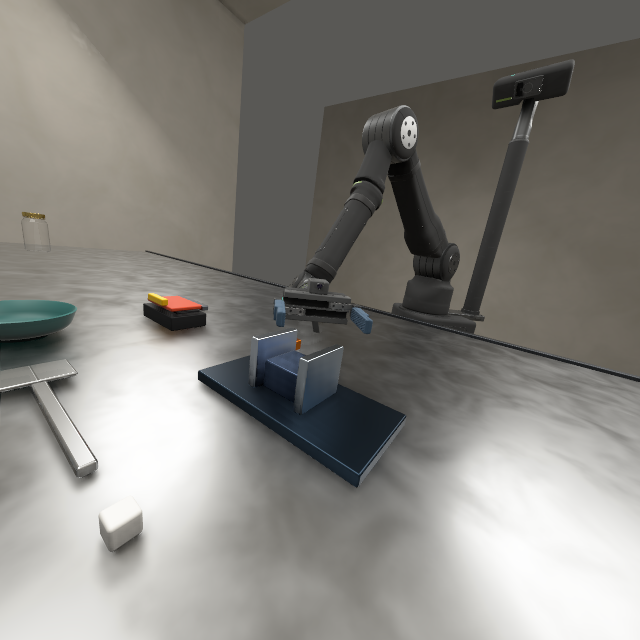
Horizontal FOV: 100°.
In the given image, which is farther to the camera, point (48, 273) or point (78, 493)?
point (48, 273)

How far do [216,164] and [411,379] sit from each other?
2.878 metres

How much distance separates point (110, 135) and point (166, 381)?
2.474 m

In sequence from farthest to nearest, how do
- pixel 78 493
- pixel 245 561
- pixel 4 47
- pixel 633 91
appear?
1. pixel 633 91
2. pixel 4 47
3. pixel 78 493
4. pixel 245 561

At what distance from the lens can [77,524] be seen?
0.140m

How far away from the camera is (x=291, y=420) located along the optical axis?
22.8cm

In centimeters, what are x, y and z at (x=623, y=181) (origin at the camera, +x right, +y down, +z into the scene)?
(250.4, -114.3, 220.3)

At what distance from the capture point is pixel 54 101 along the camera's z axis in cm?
163.4

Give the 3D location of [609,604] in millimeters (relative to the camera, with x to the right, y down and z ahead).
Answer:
(149, 147, 138)

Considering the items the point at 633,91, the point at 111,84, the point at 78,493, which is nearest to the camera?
the point at 78,493

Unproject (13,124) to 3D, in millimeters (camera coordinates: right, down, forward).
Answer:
(-1761, -1123, 1534)

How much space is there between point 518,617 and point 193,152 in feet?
9.795

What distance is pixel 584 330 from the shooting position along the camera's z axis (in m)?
2.456

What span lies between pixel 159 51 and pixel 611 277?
13.332ft

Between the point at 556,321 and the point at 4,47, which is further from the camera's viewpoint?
the point at 556,321

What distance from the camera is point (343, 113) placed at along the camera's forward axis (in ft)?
11.624

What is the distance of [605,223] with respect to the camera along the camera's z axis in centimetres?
229.2

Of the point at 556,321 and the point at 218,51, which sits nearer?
the point at 218,51

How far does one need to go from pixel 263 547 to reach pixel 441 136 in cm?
375.4

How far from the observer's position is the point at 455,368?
0.432m

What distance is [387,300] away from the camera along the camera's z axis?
11.561 feet

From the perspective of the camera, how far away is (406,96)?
10.078 feet

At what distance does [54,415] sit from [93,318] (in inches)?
11.35
